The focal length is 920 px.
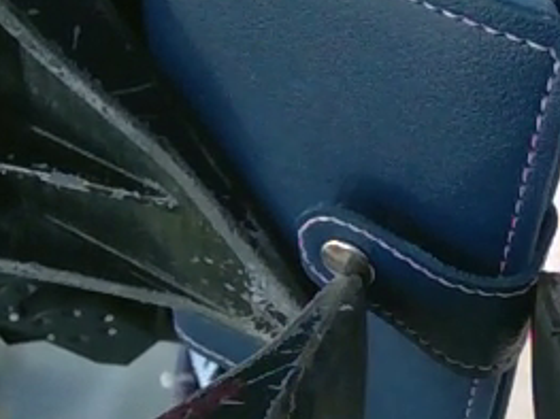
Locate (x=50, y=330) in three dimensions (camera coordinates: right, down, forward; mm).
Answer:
(-89, 48, 399)

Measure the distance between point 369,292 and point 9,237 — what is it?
0.075m

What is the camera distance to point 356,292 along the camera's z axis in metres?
0.134

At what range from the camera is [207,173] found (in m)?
0.159

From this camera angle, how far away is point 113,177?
0.170 m

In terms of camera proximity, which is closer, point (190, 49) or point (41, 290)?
point (190, 49)

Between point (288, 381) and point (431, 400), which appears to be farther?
point (431, 400)

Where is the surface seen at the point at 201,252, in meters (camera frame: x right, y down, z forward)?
(-0.013, 0.007, 0.169)

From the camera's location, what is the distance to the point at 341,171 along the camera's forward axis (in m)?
0.145

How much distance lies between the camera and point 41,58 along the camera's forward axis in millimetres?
153

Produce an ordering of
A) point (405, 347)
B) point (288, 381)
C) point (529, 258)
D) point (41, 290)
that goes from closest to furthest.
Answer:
point (288, 381), point (529, 258), point (405, 347), point (41, 290)

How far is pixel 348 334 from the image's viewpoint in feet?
0.399

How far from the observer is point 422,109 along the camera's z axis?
0.128 metres

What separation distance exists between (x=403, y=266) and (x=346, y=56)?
0.034 meters

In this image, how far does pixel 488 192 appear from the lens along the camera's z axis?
12.9cm

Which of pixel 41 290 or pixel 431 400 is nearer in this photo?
pixel 431 400

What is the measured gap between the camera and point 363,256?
14.7cm

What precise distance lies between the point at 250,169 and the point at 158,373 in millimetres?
429

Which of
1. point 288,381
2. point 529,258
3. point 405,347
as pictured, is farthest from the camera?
point 405,347

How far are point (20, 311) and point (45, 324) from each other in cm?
1.1

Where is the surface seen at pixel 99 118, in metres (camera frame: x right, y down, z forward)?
(-0.029, -0.016, 0.164)

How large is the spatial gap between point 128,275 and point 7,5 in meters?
0.056
